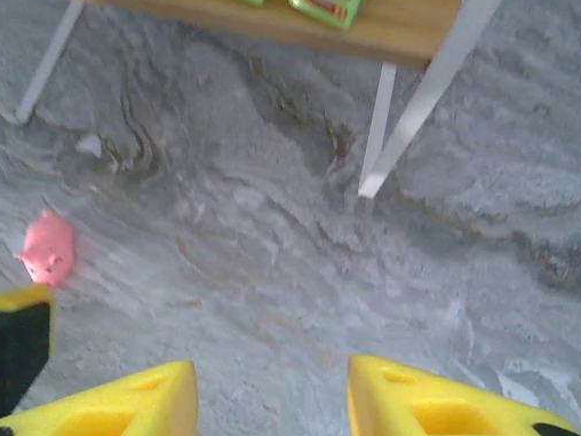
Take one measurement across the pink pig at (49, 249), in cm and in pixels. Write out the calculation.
Physical size ~ 3.5 cm
Opposite edges: (25, 237), (73, 262)
Size in the image = sqrt((73 - 25)**2 + (262 - 237)**2) = 54 px
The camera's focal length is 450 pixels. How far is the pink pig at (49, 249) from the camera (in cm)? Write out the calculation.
Depth = focal length * physical size / size in the image = 450 * 3.5 / 54 = 29.2 cm
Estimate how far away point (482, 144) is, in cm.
36.3
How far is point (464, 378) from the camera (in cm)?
30.3
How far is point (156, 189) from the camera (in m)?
0.343
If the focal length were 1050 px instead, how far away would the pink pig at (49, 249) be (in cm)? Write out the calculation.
Depth = focal length * physical size / size in the image = 1050 * 3.5 / 54 = 68.1 cm
